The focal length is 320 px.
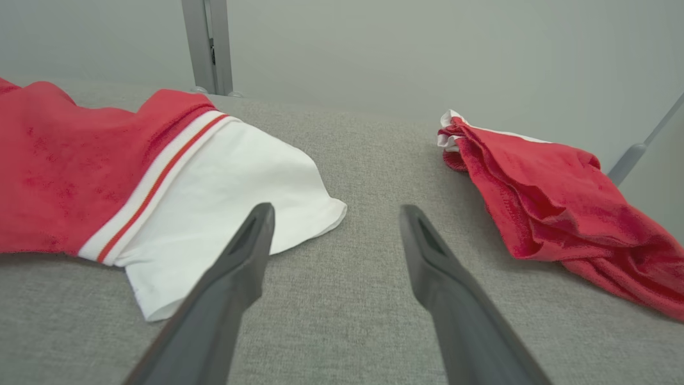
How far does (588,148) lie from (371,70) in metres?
0.555

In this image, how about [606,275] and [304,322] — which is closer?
[304,322]

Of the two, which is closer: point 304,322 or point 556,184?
point 304,322

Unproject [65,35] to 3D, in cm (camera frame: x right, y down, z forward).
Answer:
(-52.6, -29.9, 55.0)

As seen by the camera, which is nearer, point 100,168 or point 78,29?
point 100,168

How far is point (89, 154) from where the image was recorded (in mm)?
178

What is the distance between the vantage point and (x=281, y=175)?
8.35 inches

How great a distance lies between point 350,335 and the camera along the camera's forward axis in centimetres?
16.3

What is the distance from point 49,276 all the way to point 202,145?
0.108m

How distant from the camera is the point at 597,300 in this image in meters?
0.212

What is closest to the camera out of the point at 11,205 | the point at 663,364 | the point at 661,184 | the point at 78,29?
the point at 11,205

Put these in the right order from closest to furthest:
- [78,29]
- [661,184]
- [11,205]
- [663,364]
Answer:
1. [11,205]
2. [663,364]
3. [78,29]
4. [661,184]

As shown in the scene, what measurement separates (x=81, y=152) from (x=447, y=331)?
216 millimetres

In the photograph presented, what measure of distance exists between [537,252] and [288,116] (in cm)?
25.7

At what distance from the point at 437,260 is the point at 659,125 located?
969 mm

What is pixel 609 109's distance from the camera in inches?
27.60

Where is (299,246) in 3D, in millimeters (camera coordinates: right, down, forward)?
(-27, 34, 198)

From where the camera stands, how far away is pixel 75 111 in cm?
20.9

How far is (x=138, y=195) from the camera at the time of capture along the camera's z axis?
0.578 feet

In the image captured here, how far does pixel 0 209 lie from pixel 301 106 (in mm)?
278

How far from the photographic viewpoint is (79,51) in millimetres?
571

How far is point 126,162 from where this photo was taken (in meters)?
0.178

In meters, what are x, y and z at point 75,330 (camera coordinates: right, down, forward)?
(-0.126, 0.066, 0.140)
